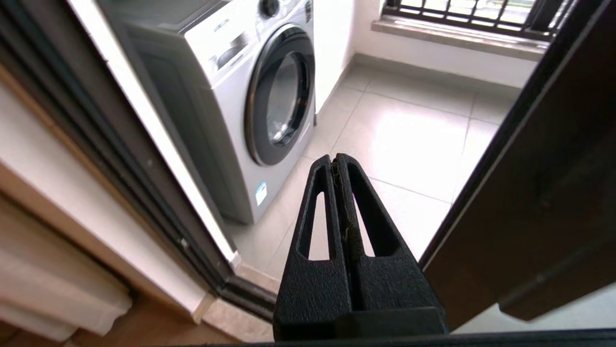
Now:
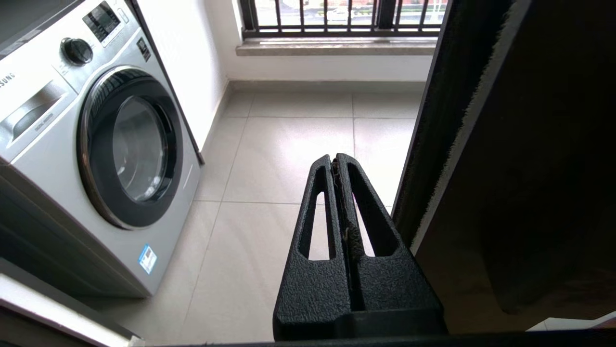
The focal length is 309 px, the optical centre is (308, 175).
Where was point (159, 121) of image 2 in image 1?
[300, 77]
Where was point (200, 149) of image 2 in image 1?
[317, 111]
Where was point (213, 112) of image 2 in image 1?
[336, 79]
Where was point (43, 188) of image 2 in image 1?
[223, 113]
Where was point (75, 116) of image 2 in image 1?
[254, 60]
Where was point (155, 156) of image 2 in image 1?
[287, 106]
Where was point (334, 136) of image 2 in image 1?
[445, 131]
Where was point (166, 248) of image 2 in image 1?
[274, 189]
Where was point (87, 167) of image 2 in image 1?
[251, 105]
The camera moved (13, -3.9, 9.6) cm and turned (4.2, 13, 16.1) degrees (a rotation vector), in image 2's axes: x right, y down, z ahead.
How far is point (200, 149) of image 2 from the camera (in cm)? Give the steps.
Match in image 1: (317, 111)
Lens distortion: small
Without the rotation = (317, 111) rotated by (-4.2, -13, -16.1) degrees = (232, 143)
Disparity in x = 232 − 200 = 32 px
Pixels from centre = 232 − 308 = -76 px
Depth = (focal length × move right − pixels from centre × move ahead) / disparity = (309 × 13 − (-76) × 9.6) / 32 = (4017 − (-729.6)) / 32 = 4746.6 / 32 = 148.3 cm
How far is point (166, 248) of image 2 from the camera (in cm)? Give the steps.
Match in image 1: (274, 189)
Lens distortion: small
Without the rotation = (274, 189) rotated by (-4.2, -13, -16.1) degrees = (209, 233)
Disparity in x = 209 − 166 = 43 px
Pixels from centre = 209 − 308 = -99 px
Depth = (focal length × move right − pixels from centre × move ahead) / disparity = (309 × 13 − (-99) × 9.6) / 43 = (4017 − (-950.4)) / 43 = 4967.4 / 43 = 115.5 cm
